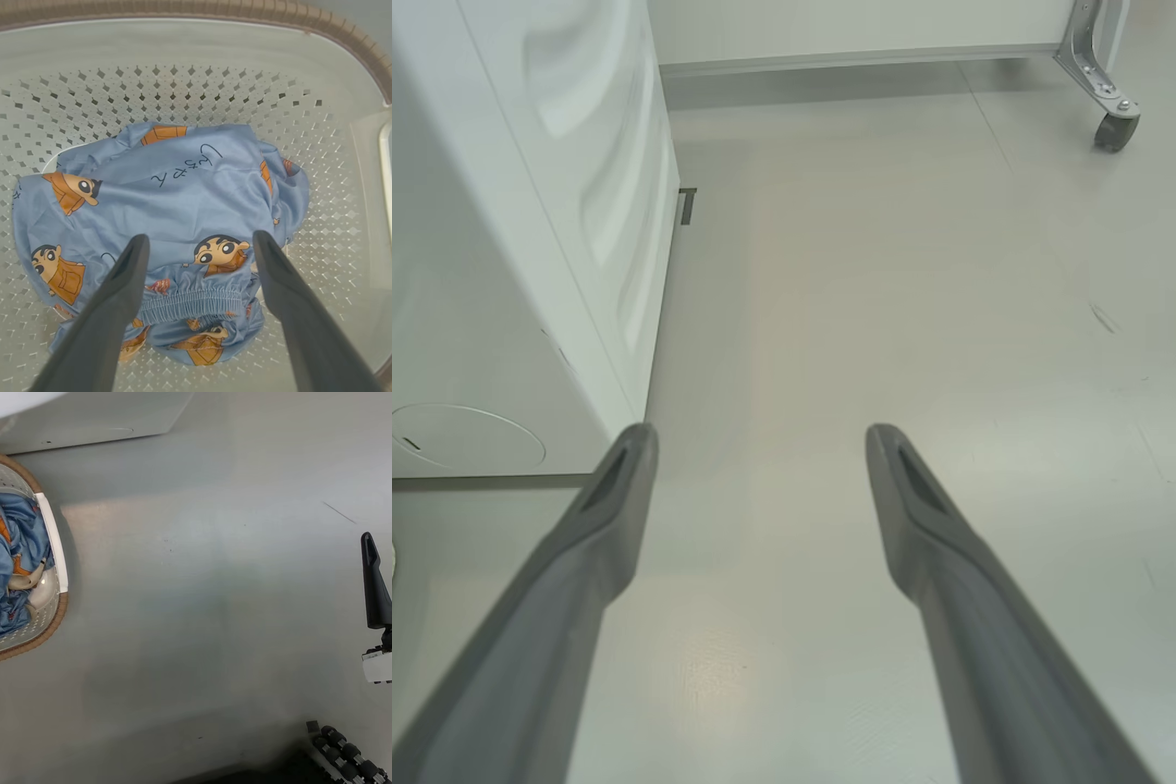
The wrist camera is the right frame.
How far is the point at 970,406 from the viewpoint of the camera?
1.640 feet

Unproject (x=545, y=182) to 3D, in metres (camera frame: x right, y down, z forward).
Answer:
(-0.127, -0.112, 0.275)

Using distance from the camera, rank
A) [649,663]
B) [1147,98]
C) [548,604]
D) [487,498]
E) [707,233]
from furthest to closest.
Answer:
[1147,98] → [707,233] → [487,498] → [649,663] → [548,604]

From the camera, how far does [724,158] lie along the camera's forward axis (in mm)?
749

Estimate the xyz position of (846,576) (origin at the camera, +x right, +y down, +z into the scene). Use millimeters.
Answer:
(45, 137, 407)

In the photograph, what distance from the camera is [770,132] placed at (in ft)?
2.595

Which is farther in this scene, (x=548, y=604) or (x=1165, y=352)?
(x=1165, y=352)

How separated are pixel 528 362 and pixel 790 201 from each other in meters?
0.477

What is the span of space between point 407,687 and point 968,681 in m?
0.439

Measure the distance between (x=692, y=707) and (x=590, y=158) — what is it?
37.0 cm

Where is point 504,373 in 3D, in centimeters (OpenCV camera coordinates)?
(-16.7, -1.2, 30.6)

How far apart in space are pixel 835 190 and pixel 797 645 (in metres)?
0.549

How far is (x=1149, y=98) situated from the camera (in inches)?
32.96

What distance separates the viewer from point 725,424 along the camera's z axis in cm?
48.8

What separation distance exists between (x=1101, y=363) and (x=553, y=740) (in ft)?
1.887

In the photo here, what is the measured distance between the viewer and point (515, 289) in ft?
0.835

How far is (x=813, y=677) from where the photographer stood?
36.7cm

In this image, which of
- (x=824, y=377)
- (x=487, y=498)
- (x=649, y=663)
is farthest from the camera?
(x=824, y=377)

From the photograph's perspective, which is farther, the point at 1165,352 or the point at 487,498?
the point at 1165,352

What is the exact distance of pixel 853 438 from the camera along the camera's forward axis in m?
0.479

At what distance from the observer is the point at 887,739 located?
1.135ft

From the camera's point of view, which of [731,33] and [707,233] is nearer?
[707,233]

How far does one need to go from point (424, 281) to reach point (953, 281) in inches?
19.94
